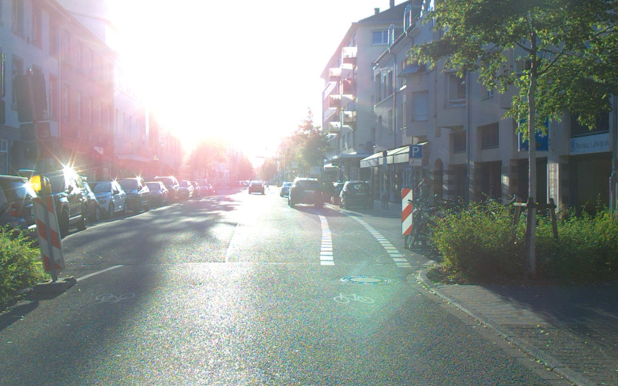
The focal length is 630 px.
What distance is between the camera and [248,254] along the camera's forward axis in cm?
1251

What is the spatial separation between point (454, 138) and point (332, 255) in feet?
69.0

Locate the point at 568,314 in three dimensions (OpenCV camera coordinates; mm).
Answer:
(2986, 1332, 7294)

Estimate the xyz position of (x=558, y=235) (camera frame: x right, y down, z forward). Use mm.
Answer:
(3963, 648, 10058)

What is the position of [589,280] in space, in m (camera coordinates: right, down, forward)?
(4.31, 1.28, 9.78)

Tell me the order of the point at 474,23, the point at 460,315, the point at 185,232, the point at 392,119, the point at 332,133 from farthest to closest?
the point at 332,133 → the point at 392,119 → the point at 185,232 → the point at 474,23 → the point at 460,315

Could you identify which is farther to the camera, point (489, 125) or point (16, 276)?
point (489, 125)

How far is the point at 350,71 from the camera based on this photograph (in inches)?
2593

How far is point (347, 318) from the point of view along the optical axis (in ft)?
23.2

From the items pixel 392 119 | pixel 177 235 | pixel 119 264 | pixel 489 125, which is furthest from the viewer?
pixel 392 119

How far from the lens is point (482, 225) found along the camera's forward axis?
36.3 feet

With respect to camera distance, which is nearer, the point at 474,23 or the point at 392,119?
the point at 474,23

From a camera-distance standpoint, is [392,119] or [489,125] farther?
[392,119]

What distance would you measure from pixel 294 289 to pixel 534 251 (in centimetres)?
400

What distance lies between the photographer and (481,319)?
7.10 m

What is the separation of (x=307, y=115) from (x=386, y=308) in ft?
185

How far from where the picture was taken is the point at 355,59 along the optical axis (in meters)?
61.9

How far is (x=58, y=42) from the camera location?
104 feet

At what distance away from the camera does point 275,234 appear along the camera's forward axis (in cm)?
1706

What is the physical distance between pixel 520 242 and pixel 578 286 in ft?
5.28

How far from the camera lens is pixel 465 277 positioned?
9.98 metres

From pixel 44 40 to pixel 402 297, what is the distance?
26780 millimetres

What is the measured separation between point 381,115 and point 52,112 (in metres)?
26.3
